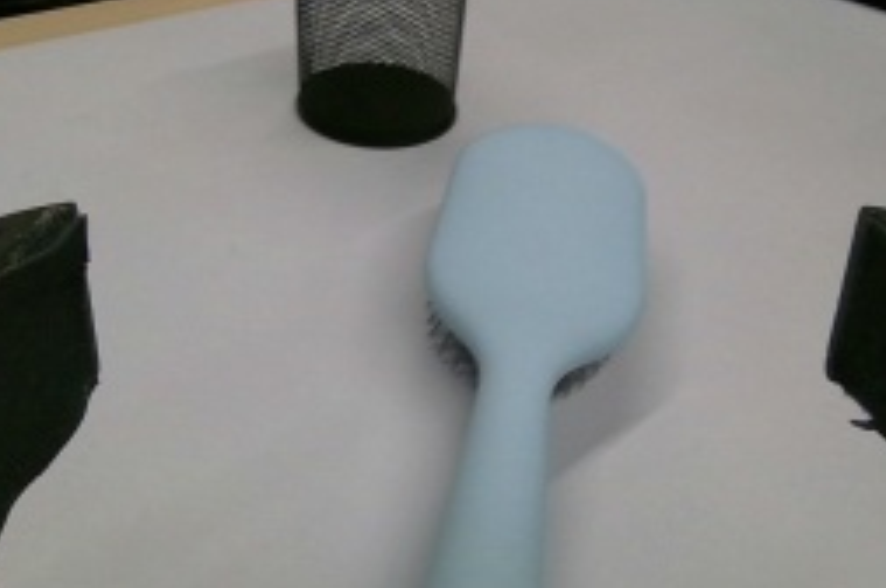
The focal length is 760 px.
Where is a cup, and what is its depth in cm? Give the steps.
Position in the image: (376, 15)
Endpoints: (295, 17), (464, 17)
Size in the image = 464 - 295 = 169 px
Actual size: about 7.7 cm
Depth = focal length * actual size / size in the image = 760 * 7.7 / 169 = 34.6 cm
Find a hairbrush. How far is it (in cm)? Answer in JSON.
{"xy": [534, 285], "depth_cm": 23.5}
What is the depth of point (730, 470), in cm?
22.8
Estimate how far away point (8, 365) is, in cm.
7.3
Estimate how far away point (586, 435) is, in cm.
23.5
